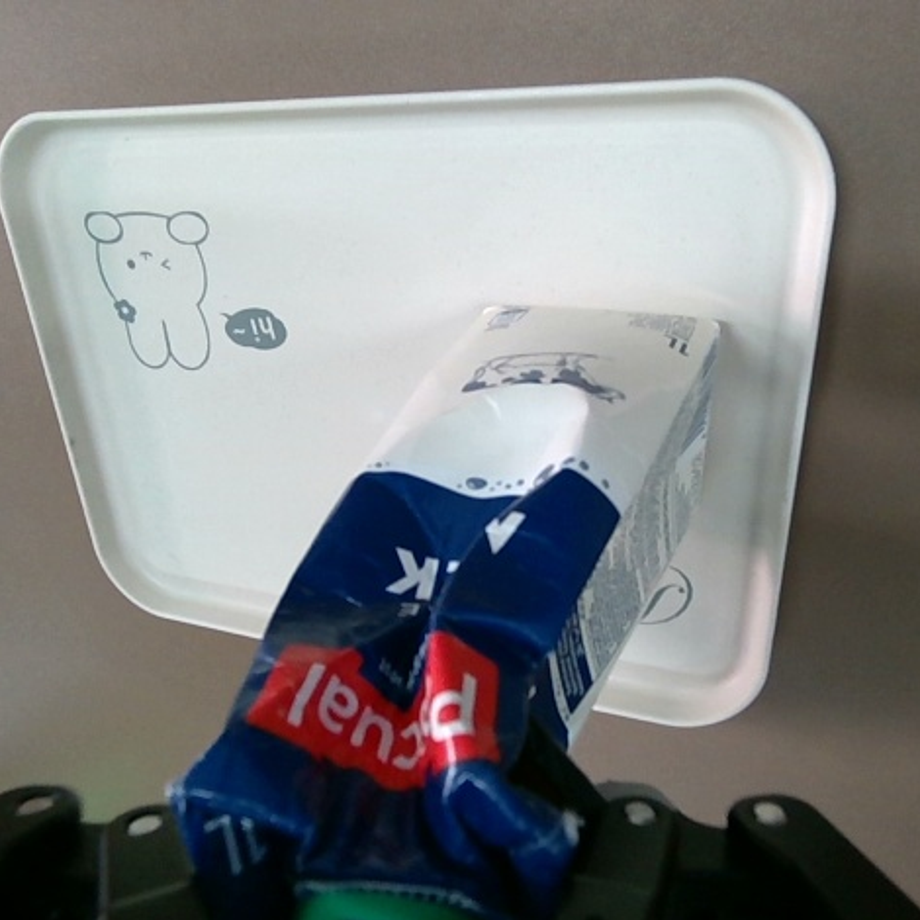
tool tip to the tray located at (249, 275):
7.9in
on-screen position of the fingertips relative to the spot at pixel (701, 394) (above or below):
below
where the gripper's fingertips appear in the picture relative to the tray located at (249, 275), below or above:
below
